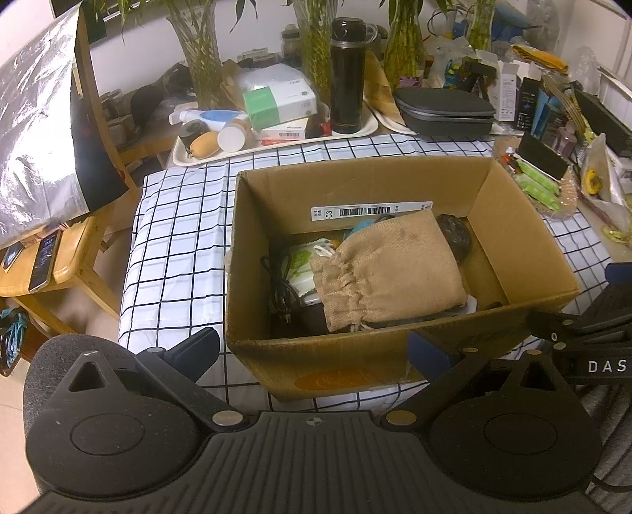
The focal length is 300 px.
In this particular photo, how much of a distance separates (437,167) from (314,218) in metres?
0.133

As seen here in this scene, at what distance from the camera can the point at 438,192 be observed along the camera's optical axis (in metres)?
0.280

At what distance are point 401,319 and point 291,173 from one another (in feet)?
0.513

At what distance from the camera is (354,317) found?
0.214m

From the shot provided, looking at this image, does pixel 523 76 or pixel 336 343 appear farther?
pixel 523 76

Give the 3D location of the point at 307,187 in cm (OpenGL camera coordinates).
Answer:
(-0.6, 7.0, -26.5)

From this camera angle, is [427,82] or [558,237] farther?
[427,82]

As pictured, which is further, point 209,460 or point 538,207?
point 538,207

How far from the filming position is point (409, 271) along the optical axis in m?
0.239

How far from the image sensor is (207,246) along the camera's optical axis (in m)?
0.412

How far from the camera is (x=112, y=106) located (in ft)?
2.641

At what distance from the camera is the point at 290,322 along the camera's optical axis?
0.782 feet

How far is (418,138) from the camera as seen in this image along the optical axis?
0.540m

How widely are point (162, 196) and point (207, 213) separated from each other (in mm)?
120

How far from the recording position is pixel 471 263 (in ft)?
1.011

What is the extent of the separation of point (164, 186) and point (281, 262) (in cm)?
36.0

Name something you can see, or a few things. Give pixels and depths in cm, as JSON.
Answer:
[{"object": "wooden chair", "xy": [66, 260], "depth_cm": 44.7}, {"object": "open cardboard box", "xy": [355, 185], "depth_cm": 26.7}, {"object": "green-and-white packet", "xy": [301, 265], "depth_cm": 27.4}, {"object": "tan drawstring pouch", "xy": [389, 269], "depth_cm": 23.8}]

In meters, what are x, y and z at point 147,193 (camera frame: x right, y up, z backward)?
(-0.328, 0.138, -0.501)
